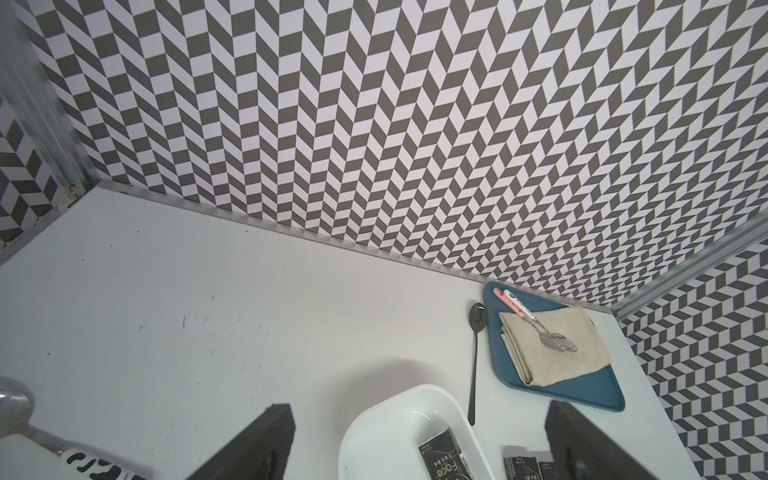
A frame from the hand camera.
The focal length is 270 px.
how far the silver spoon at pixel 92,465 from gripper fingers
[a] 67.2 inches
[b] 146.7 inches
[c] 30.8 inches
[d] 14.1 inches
[d] 14.1 inches
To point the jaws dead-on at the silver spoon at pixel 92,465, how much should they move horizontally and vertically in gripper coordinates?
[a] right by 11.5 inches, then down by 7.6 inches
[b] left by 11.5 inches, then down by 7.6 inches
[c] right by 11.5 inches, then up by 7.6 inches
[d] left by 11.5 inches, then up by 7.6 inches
[b] left by 11.5 inches, then down by 7.6 inches
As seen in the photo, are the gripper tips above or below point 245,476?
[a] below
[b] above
[b] above
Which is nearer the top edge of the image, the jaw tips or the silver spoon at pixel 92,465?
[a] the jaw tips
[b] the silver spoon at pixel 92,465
[a] the jaw tips
